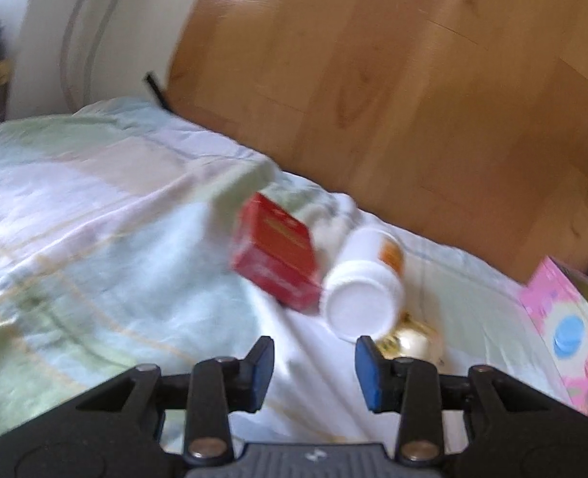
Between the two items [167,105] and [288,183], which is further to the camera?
[167,105]

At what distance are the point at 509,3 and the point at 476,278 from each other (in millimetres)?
365

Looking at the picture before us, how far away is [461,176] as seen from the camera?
437 mm

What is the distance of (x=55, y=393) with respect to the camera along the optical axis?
0.11 metres

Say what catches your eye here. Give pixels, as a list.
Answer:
- bedsheet [57, 239]

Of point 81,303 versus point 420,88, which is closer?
point 81,303

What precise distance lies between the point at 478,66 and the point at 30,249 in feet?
1.61

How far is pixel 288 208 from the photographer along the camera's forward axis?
355 millimetres

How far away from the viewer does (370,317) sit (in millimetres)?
203

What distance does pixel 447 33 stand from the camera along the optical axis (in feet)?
1.20

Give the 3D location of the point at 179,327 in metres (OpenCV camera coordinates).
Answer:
(-0.059, 0.044, 0.173)

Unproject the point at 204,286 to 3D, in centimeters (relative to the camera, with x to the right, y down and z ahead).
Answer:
(-5.4, 2.8, 20.9)

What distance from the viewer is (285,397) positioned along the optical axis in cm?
15.6

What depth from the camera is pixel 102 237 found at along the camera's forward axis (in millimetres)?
202

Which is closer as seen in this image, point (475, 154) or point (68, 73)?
point (475, 154)

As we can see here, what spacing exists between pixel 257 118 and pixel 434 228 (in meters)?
0.29

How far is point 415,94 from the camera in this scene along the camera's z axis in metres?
0.41

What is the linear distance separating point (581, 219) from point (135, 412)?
57.5cm
